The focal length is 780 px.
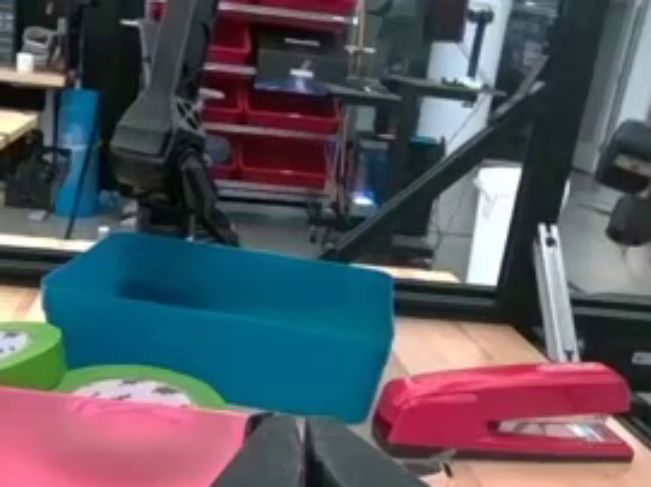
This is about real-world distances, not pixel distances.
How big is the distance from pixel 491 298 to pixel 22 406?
0.567 metres

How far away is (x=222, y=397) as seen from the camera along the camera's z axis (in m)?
0.534

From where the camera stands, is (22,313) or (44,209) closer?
(22,313)

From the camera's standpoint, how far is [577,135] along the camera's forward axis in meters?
0.777

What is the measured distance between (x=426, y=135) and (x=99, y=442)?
11.807 ft

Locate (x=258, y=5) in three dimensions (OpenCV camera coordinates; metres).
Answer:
(-0.342, -1.144, 3.882)

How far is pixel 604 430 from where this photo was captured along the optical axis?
1.813 ft

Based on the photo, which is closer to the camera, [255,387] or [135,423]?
[135,423]

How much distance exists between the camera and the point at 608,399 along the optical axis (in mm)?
541

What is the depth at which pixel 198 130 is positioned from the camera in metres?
0.715

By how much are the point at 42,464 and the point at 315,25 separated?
382.4 cm

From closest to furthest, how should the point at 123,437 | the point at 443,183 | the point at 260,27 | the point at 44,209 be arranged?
1. the point at 123,437
2. the point at 443,183
3. the point at 44,209
4. the point at 260,27

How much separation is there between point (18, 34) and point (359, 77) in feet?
5.898

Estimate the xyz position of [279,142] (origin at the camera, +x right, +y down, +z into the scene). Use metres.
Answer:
(-0.241, -0.493, 3.931)

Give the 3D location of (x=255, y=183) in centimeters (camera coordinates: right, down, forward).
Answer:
(-35.8, -29.1, 389.2)

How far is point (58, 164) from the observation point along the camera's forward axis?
3.487m

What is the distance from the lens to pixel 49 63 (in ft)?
12.809

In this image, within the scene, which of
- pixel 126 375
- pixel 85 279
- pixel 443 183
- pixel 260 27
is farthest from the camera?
pixel 260 27

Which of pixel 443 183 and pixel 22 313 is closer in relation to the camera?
pixel 22 313

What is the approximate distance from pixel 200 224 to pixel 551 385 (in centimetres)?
36.2

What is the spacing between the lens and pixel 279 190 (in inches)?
152.63

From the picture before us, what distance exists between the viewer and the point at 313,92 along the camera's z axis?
12.891ft

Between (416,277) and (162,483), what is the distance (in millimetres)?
526
